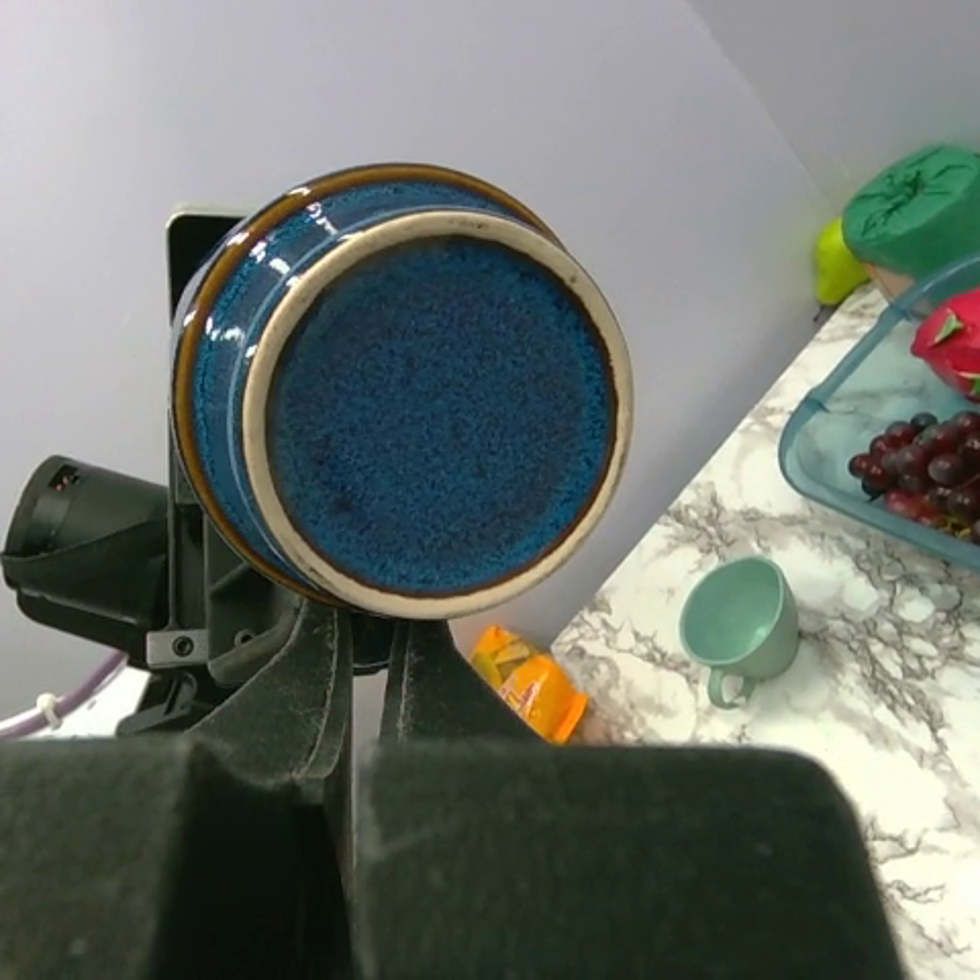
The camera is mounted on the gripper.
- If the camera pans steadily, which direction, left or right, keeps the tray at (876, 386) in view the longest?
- Right.
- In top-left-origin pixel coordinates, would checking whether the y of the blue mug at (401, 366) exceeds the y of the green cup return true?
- No.
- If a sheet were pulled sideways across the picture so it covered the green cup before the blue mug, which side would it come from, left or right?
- Right.
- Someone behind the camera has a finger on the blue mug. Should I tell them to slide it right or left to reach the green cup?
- Right.
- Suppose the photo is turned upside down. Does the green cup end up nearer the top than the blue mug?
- Yes.
